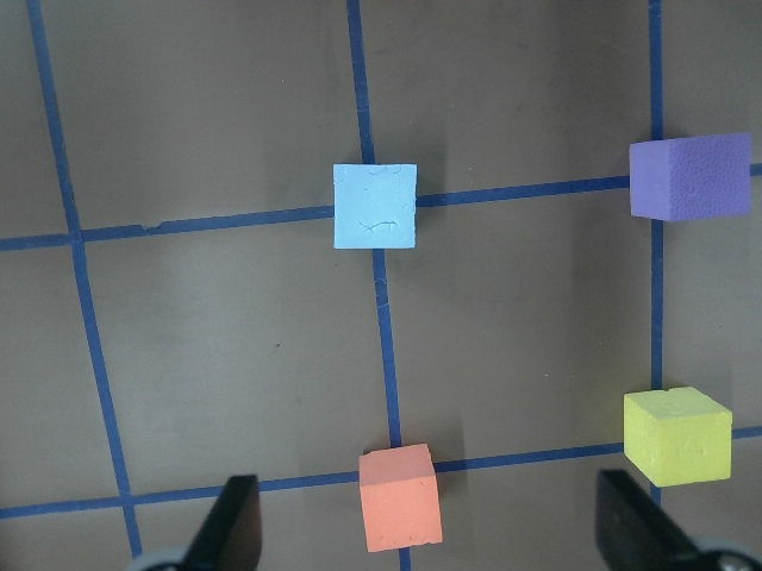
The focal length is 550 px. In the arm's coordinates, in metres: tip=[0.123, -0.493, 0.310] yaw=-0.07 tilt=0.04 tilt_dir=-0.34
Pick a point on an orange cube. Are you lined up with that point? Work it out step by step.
Orange cube: at (398, 481)
Going straight down, the gripper lands at: (385, 311)
Error right in the picture ≈ 0.005 m
Error up in the picture ≈ -0.123 m
Picture right, in the arm's axes = (cos(yaw), sin(yaw)) = (cos(-0.07), sin(-0.07)) = (0.998, -0.070)
Picture up, in the arm's axes = (-sin(yaw), cos(yaw)) = (0.070, 0.998)
Move = error right * picture right + error up * picture up = 0.005 * (0.998, -0.070) + (-0.123) * (0.070, 0.998) = (-0.004, -0.123) m
New position = tip + move = (0.123, -0.493) + (-0.004, -0.123) = (0.119, -0.616) m
Distance to move = sqrt((-0.004)^2 + (-0.123)^2) = 0.123 m
Lined up (within 0.02 m)? 0.123 >= 0.02, so no
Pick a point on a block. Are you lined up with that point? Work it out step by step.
Block: at (684, 179)
Going straight down, the gripper lands at: (385, 311)
Error right in the picture ≈ 0.210 m
Error up in the picture ≈ 0.099 m
Picture right, in the arm's axes = (cos(yaw), sin(yaw)) = (cos(-0.07), sin(-0.07)) = (0.998, -0.070)
Picture up, in the arm's axes = (-sin(yaw), cos(yaw)) = (0.070, 0.998)
Move = error right * picture right + error up * picture up = 0.210 * (0.998, -0.070) + 0.099 * (0.070, 0.998) = (0.217, 0.084) m
New position = tip + move = (0.123, -0.493) + (0.217, 0.084) = (0.340, -0.409) m
Distance to move = sqrt(0.217^2 + 0.084^2) = 0.233 m
Lined up (within 0.02 m)? 0.233 >= 0.02, so no
